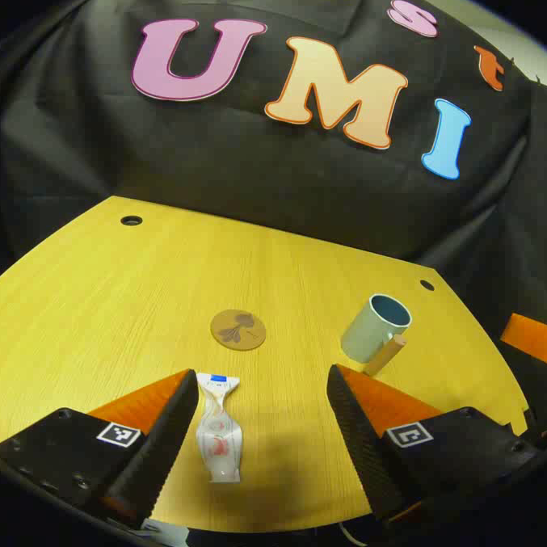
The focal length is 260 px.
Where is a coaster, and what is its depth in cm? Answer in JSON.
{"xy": [238, 331], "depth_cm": 37.0}
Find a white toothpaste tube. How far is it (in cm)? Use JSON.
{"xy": [220, 436], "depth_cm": 20.2}
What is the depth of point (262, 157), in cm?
60.3
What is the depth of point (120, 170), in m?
0.59
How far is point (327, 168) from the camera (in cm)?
62.2
